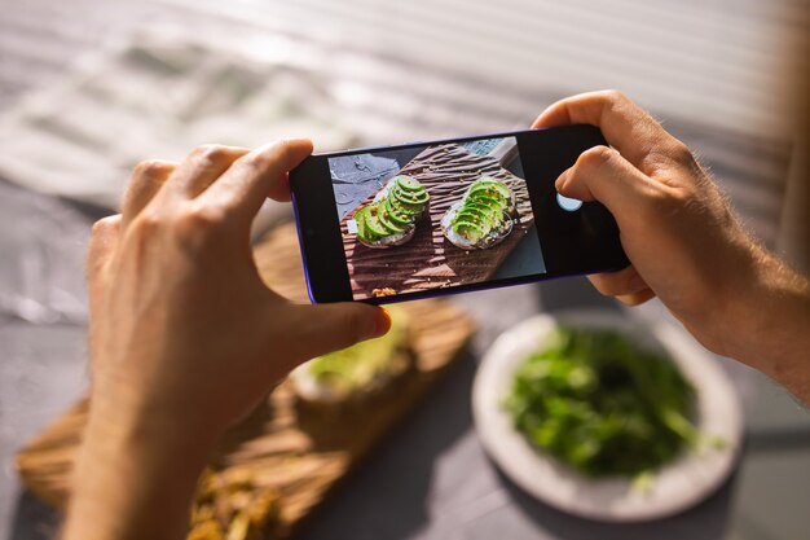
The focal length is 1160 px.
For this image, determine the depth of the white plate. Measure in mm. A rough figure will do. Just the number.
784
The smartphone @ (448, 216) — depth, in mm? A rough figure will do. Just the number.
635
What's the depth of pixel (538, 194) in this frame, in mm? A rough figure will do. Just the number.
642
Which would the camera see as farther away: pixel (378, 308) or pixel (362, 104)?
pixel (362, 104)
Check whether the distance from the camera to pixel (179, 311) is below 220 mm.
No.
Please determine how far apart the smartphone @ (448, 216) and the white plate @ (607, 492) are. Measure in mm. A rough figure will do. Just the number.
259
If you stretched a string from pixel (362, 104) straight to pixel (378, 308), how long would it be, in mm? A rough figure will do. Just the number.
453
